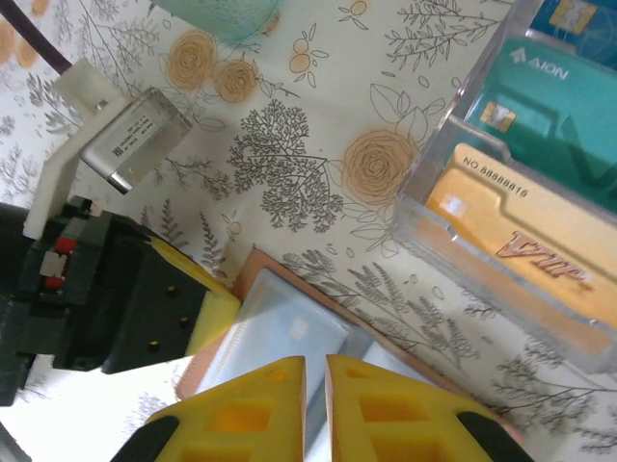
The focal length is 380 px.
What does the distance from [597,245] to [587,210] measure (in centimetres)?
1.4

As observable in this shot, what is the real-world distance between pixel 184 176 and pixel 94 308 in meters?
0.104

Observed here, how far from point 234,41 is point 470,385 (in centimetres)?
23.0

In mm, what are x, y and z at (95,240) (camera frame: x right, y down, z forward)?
(-82, 4, 143)

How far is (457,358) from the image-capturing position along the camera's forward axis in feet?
0.576

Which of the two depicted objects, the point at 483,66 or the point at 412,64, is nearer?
the point at 483,66

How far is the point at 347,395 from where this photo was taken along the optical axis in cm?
7.0

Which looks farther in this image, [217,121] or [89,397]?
[89,397]

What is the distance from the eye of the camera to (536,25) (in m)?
0.128

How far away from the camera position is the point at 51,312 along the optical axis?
13.5 cm

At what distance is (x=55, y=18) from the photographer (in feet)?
0.987

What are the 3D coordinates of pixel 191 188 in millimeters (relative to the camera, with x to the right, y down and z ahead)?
(-76, -27, 239)

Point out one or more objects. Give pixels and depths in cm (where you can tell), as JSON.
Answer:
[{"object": "pocket", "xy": [289, 327], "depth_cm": 19.7}, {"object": "clear box", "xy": [452, 231]}]

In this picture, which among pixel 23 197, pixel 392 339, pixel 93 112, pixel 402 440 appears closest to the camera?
pixel 402 440

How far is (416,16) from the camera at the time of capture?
190mm

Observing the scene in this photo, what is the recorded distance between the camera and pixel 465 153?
137 mm

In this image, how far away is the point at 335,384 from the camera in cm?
7.4

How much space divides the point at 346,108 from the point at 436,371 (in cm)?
14.1
